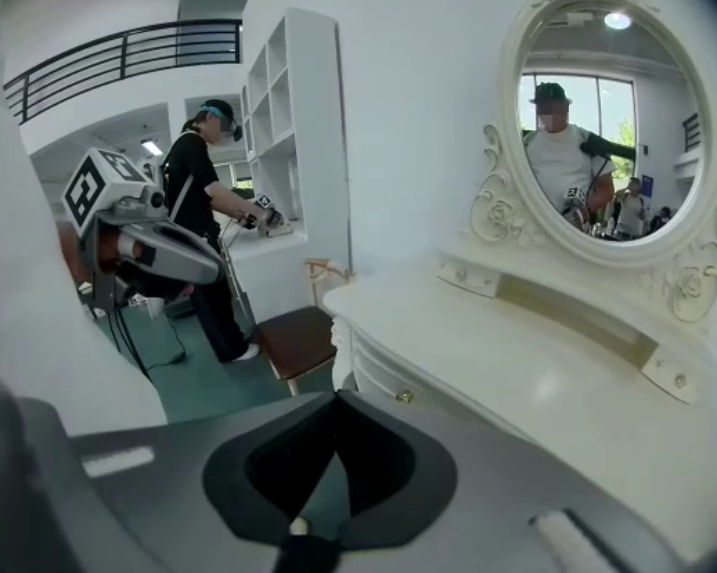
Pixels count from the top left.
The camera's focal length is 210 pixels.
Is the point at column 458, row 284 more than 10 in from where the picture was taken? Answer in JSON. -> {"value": true}
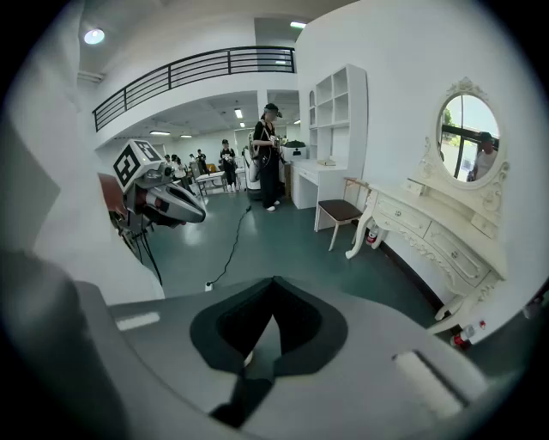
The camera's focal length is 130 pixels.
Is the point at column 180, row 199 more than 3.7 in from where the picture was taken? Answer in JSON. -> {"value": true}
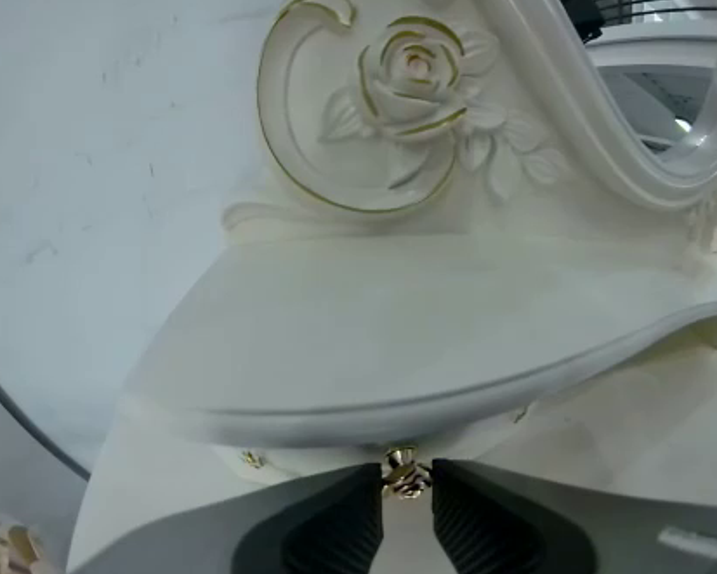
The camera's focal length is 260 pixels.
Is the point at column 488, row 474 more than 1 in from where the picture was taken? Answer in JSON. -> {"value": true}
